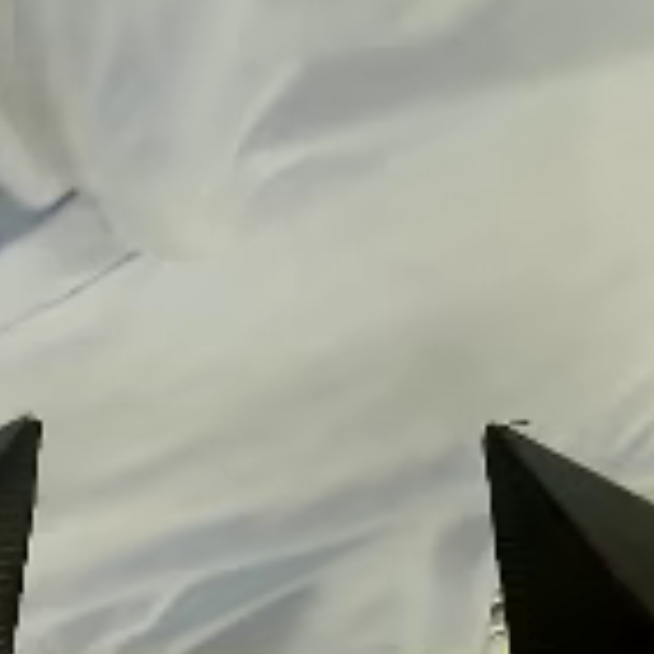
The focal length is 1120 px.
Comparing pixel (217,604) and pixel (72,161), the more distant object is pixel (217,604).
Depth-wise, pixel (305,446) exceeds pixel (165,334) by 2.8 inches.
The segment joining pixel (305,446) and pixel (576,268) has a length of 3.5 inches.
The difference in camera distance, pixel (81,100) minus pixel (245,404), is -3.9 inches.
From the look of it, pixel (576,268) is 12.2 inches from the camera.
